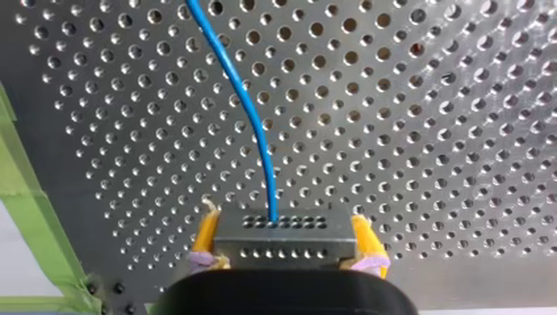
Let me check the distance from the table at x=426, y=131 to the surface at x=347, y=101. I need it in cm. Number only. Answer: 5.9
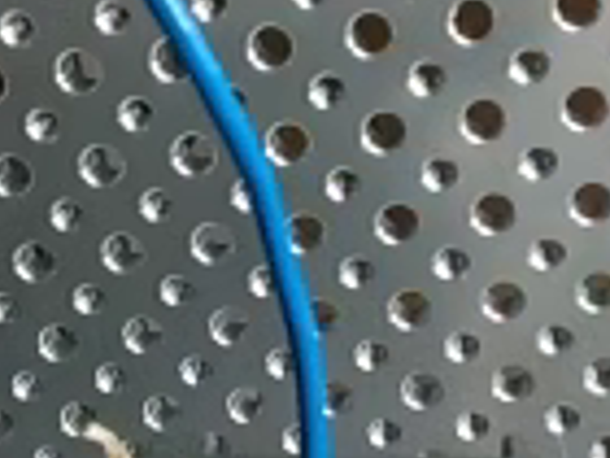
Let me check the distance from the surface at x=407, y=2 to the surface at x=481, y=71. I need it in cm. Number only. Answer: 2.0
